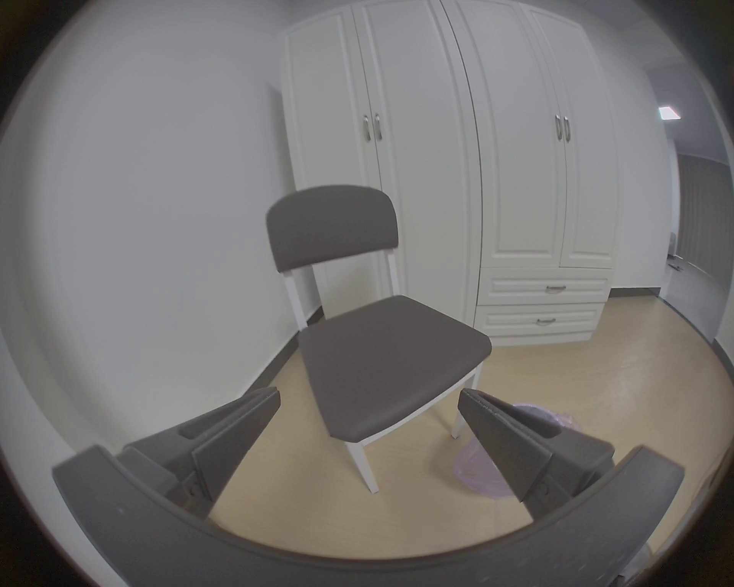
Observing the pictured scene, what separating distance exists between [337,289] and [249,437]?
949mm

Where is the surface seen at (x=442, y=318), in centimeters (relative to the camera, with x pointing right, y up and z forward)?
(19.9, -6.3, 49.8)

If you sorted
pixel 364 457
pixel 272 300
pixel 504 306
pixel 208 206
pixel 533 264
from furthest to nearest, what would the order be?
pixel 272 300
pixel 504 306
pixel 533 264
pixel 208 206
pixel 364 457

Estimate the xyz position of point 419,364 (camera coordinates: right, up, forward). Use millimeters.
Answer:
(104, -136, 364)

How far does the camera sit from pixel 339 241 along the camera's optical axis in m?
0.535

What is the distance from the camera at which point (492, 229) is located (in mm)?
701

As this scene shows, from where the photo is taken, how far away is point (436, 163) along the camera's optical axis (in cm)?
65.1

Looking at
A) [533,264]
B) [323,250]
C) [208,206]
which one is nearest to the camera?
[323,250]

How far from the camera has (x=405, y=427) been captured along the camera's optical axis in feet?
2.113

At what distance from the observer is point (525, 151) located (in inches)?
20.69

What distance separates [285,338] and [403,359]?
87.8 cm

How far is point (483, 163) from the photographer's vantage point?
1.970 feet

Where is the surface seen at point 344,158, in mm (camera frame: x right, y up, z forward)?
(-92, 565, 719)

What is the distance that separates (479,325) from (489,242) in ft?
1.344

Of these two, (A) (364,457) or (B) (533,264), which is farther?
(B) (533,264)

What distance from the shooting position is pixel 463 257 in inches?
30.87

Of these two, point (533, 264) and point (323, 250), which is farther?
point (533, 264)

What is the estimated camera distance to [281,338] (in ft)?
3.390

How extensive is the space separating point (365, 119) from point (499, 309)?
3.358ft

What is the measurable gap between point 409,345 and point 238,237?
2.673 ft

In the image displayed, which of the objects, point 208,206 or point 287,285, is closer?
point 287,285

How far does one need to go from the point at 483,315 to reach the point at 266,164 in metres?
1.350

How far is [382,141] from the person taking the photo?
658 millimetres
